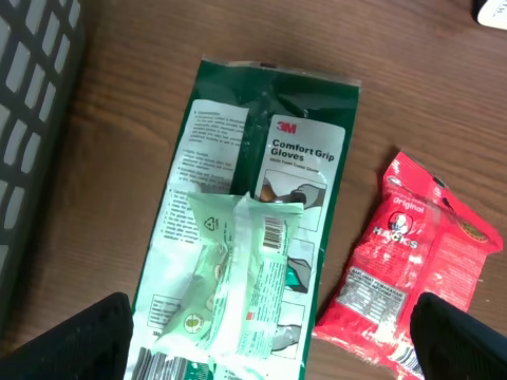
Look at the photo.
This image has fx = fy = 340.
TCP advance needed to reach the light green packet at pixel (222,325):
3 inches
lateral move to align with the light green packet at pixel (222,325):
left: 1 inch
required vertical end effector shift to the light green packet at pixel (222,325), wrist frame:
down: 4 inches
